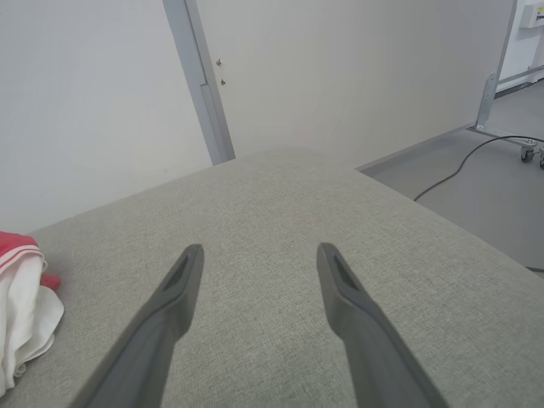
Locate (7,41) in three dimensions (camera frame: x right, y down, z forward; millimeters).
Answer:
(-400, -247, 376)

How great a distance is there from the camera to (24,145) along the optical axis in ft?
1.441

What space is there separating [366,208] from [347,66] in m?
0.582

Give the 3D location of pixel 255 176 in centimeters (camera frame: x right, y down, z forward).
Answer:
(-2.4, -3.9, 39.4)

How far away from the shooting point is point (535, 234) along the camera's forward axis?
0.791m

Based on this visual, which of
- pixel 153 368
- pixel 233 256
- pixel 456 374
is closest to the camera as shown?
pixel 153 368

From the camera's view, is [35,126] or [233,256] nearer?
[233,256]

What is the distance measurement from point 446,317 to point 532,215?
0.920m

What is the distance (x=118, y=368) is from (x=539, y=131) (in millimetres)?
1633

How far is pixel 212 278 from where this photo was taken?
9.53 inches

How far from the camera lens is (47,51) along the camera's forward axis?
0.406m

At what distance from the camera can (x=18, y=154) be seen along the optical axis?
1.444 ft

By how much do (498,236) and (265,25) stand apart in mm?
824

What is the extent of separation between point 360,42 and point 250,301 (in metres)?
0.750

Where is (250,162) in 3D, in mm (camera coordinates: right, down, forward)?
(-35, -64, 437)

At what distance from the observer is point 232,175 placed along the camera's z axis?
0.407 meters

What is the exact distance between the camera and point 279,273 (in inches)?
9.45

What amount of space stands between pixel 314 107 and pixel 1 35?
0.643 metres

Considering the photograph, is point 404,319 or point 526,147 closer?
point 404,319

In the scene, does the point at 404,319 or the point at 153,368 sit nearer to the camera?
the point at 153,368

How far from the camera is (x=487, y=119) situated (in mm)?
1202

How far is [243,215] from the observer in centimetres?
31.3

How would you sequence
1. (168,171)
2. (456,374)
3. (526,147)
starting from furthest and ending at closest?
(526,147) → (168,171) → (456,374)
